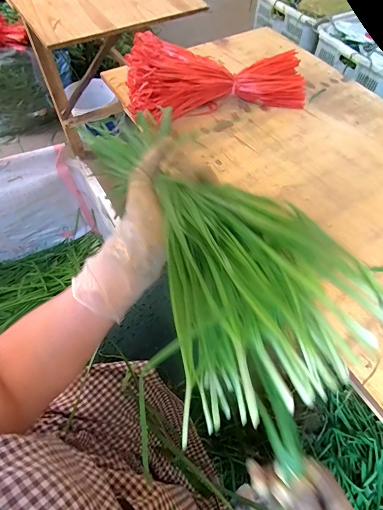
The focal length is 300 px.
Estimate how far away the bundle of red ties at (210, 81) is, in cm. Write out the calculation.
Edge pixels: (126, 82), (305, 82)
Physical size ~ 33.2 cm
Size in the image = 305 - 126 = 179 px
Distance from the camera = focal length * physical size / size in the image = 300 * 33.2 / 179 = 55.6 cm
